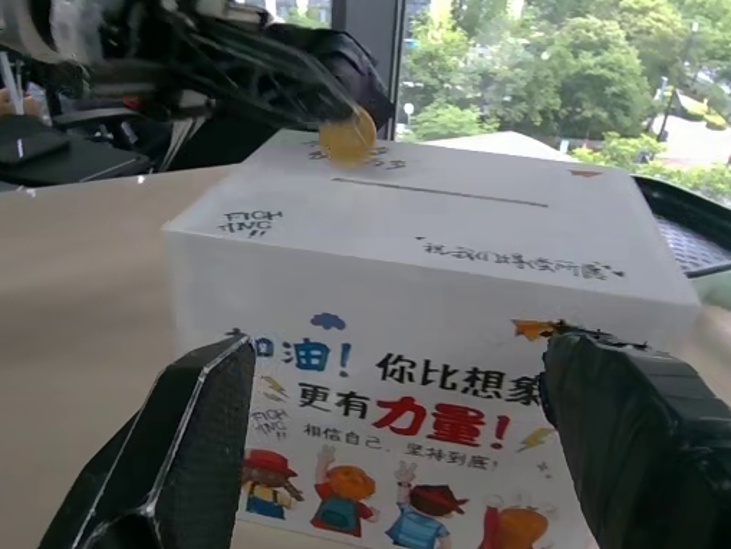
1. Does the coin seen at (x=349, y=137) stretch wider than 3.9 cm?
no
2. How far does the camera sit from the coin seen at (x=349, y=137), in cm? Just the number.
23.6
